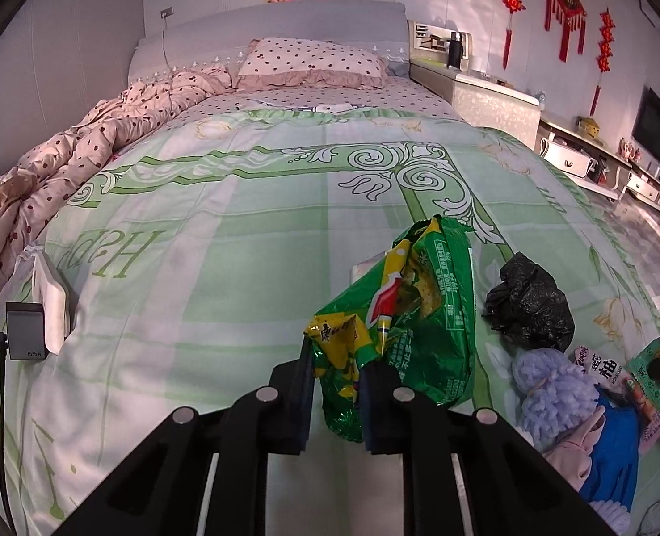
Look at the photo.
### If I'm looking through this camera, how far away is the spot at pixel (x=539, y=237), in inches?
10.0 inches

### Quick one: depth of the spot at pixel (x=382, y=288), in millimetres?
111 millimetres

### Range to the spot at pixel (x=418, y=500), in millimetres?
39 millimetres

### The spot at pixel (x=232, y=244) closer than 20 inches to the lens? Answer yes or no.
Yes

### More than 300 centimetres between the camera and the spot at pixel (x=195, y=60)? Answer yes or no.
No

